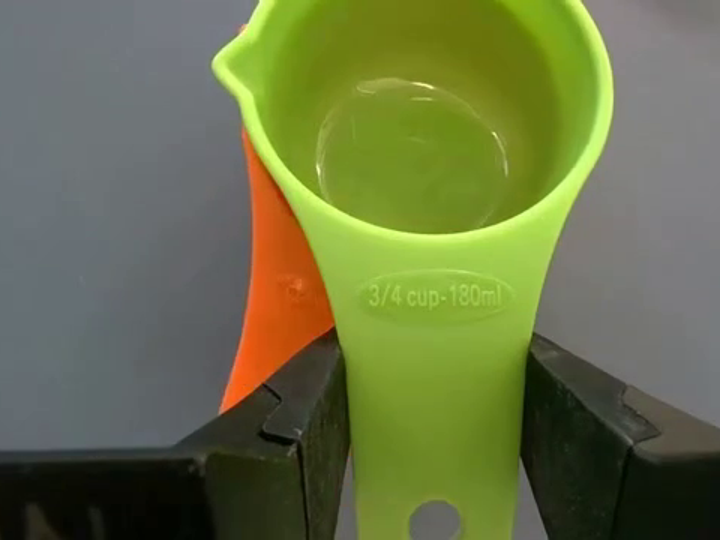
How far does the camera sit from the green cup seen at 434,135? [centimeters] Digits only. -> 13.9
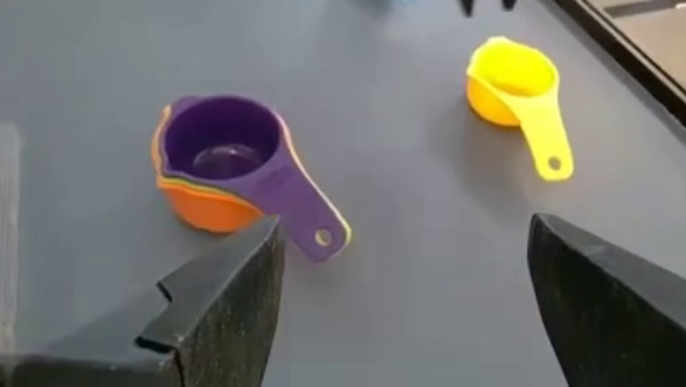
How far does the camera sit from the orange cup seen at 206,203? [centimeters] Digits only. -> 34.0
